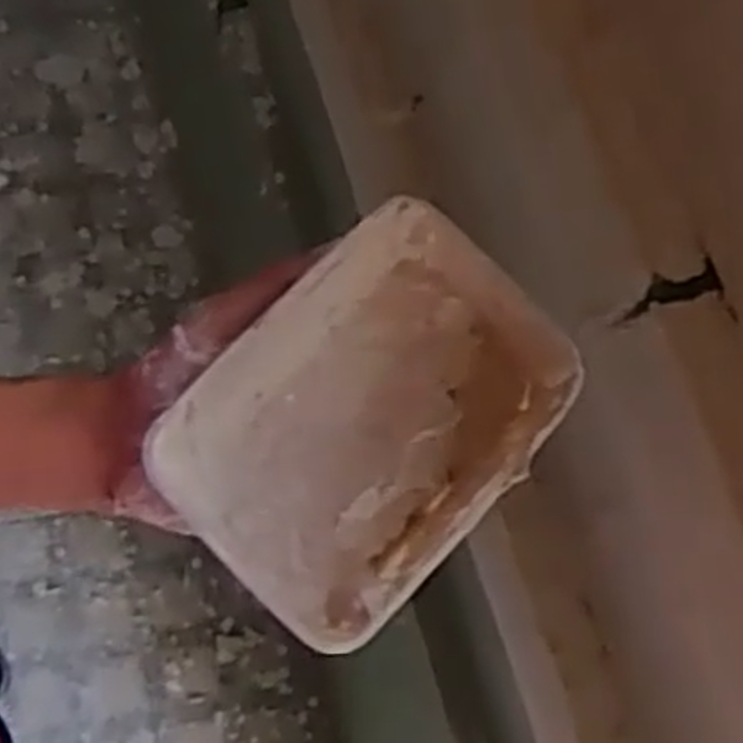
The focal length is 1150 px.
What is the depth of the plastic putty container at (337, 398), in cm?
46.6
